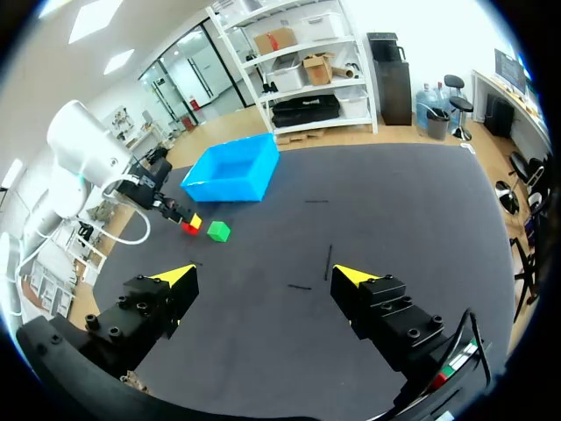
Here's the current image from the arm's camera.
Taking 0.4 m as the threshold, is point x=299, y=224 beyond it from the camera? nope
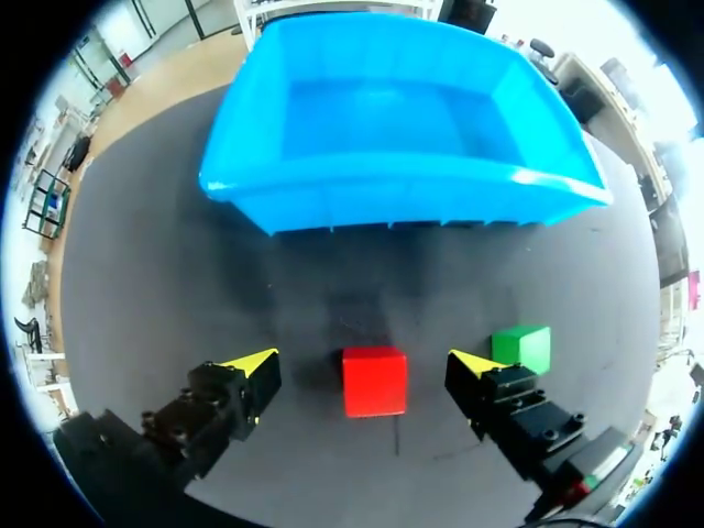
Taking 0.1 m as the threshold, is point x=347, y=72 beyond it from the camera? yep
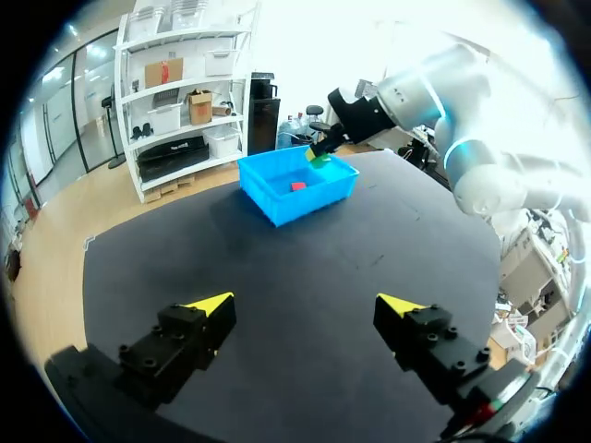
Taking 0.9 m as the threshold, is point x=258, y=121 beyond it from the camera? yep
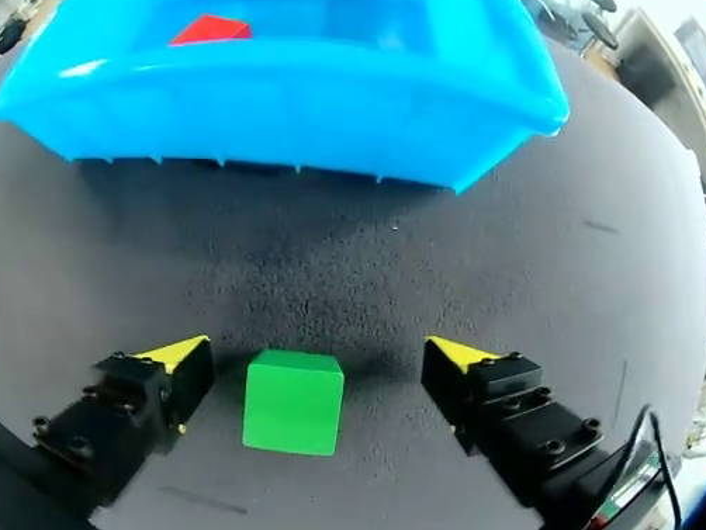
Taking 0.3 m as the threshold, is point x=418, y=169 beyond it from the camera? nope
